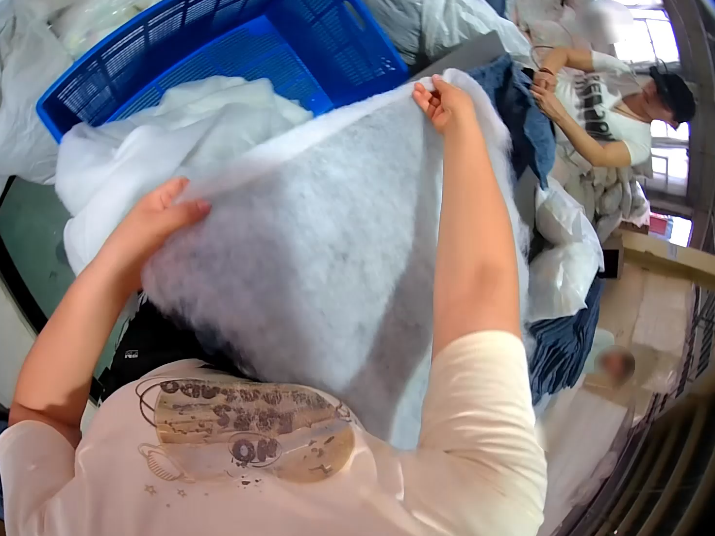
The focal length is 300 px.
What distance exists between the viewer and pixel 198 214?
25.1cm

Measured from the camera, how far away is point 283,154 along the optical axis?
0.290 metres

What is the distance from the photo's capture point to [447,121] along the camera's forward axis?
38.3 centimetres

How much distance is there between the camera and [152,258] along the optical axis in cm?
22.0

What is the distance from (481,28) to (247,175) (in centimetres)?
111.7

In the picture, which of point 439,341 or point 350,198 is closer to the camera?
point 439,341

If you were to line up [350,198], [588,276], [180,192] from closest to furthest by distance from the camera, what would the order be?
[180,192], [350,198], [588,276]

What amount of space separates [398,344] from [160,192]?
13.35 inches

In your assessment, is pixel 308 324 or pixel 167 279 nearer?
pixel 167 279

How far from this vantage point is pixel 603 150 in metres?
0.708

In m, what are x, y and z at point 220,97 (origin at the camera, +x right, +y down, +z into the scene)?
(-0.484, -0.621, 0.861)

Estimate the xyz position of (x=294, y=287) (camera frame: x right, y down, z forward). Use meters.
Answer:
(-0.064, 0.020, 0.296)

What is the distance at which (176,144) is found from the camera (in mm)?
543

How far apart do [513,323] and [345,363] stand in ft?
0.623

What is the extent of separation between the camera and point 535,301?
2.983 feet

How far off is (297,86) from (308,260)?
1.225 m

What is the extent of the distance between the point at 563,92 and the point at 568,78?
0.301 feet

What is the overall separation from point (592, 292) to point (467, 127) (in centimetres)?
110.0

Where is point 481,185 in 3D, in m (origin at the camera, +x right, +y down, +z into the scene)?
(0.152, -0.100, 0.330)

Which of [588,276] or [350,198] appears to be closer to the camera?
[350,198]

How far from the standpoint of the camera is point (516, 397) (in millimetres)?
211

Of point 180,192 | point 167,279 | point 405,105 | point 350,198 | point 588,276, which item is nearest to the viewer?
point 167,279

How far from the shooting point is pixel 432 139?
46.0cm
